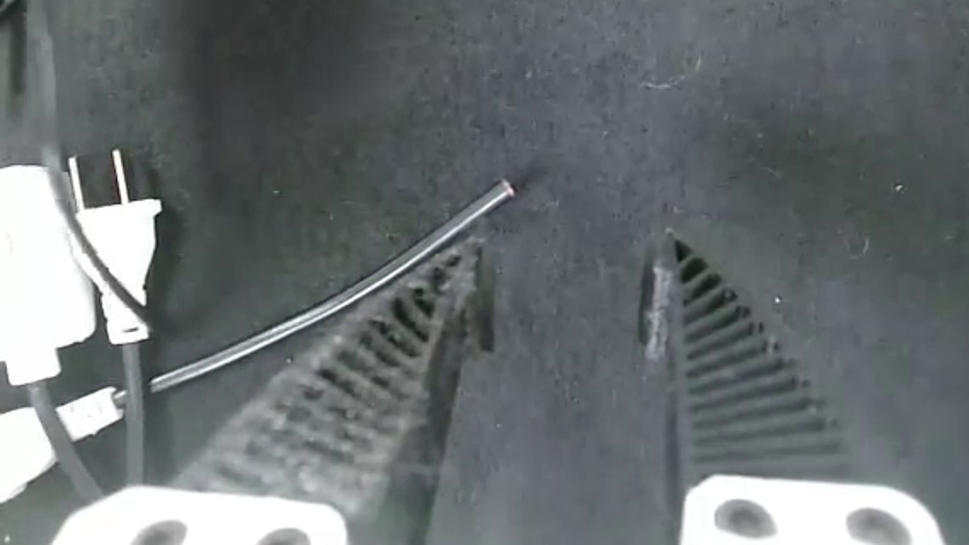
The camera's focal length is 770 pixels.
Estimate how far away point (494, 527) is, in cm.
20.5
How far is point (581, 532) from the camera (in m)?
0.203
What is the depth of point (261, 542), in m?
0.073
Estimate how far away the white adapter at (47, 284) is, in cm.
19.9
